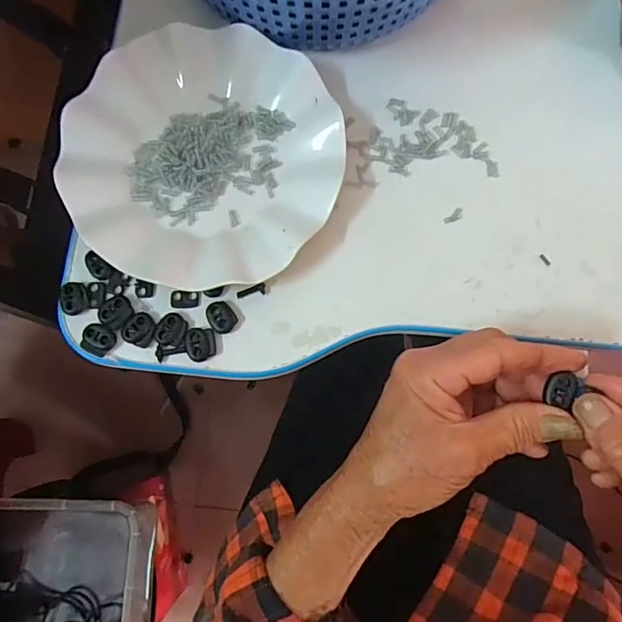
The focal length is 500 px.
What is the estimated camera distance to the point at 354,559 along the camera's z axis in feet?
0.90

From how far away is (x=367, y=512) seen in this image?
0.845ft

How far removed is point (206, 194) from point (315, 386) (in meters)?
0.24

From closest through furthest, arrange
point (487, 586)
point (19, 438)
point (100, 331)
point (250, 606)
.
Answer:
point (250, 606)
point (100, 331)
point (487, 586)
point (19, 438)

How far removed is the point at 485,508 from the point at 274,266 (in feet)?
0.86

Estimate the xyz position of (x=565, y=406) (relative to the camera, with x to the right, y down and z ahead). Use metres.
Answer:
(0.130, 0.048, 0.254)

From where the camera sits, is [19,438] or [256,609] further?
[19,438]

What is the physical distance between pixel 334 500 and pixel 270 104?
0.856ft

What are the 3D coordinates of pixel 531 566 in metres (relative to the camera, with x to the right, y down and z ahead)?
(0.165, 0.191, 0.372)

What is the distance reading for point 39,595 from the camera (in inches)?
22.54

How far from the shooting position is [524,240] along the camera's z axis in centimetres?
33.1

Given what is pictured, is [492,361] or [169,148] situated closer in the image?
[492,361]

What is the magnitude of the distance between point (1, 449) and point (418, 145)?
90.2 cm

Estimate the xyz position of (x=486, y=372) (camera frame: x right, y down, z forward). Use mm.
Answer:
(88, 31, 250)

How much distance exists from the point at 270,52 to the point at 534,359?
10.33 inches

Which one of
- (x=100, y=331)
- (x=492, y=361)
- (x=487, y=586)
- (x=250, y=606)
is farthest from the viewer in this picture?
(x=487, y=586)

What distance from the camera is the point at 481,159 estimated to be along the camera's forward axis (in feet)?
1.13

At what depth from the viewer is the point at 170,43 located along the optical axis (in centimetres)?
34.2

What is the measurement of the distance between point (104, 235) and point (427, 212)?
211 mm

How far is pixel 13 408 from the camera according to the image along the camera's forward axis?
1009 mm

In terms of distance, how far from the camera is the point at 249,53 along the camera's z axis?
1.132ft

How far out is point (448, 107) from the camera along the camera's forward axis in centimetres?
35.1

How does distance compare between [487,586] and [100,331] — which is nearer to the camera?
[100,331]
